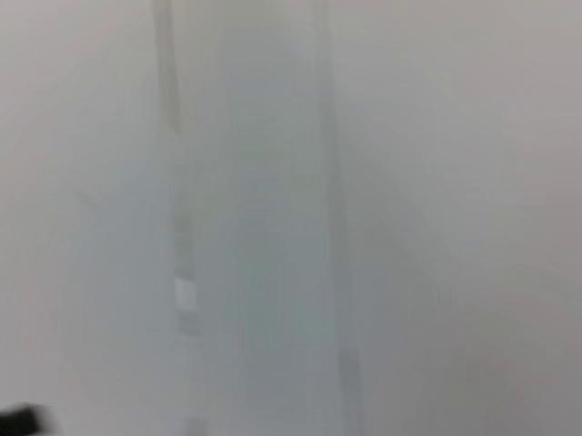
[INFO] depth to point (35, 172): 0.849 m
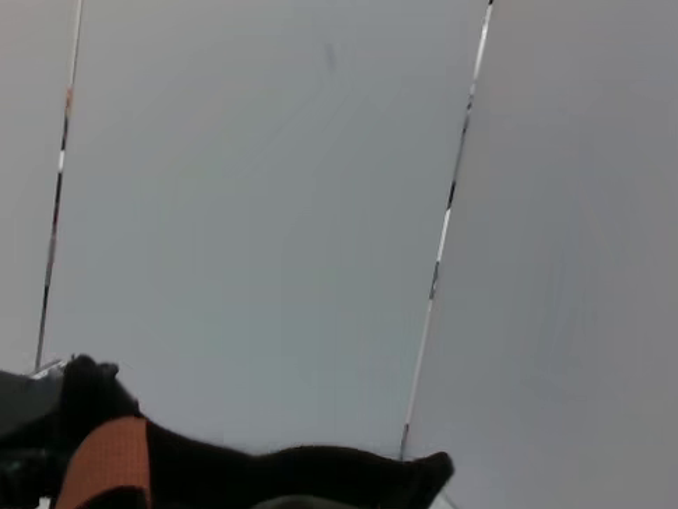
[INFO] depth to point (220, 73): 0.799 m
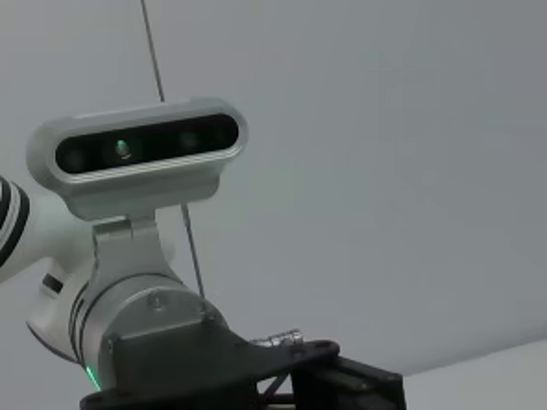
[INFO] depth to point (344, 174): 0.941 m
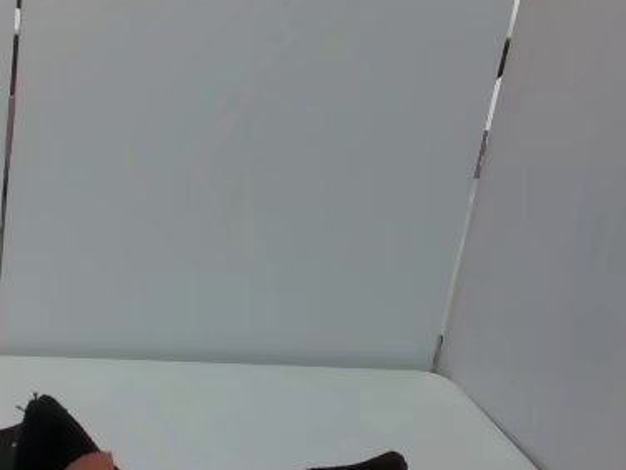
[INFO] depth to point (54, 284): 0.813 m
